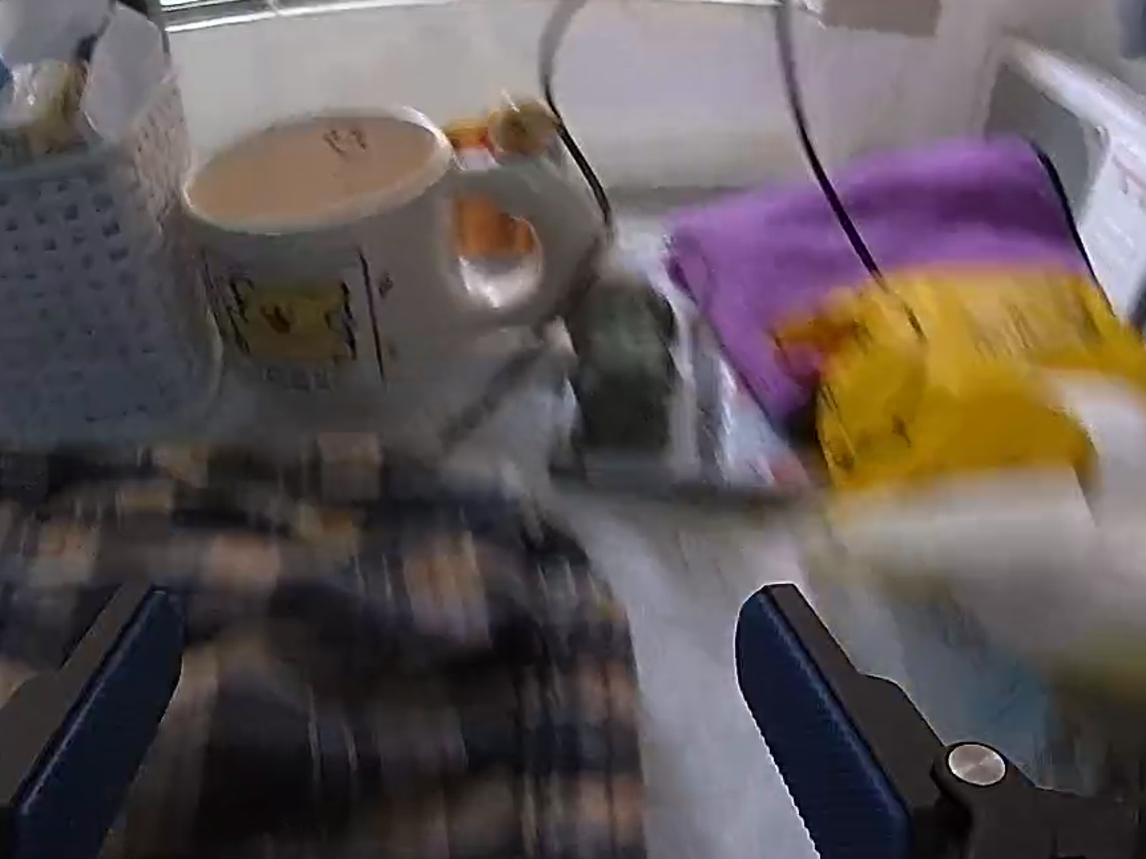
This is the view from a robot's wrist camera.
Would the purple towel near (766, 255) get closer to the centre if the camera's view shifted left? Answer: no
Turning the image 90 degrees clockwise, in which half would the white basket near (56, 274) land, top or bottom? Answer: top
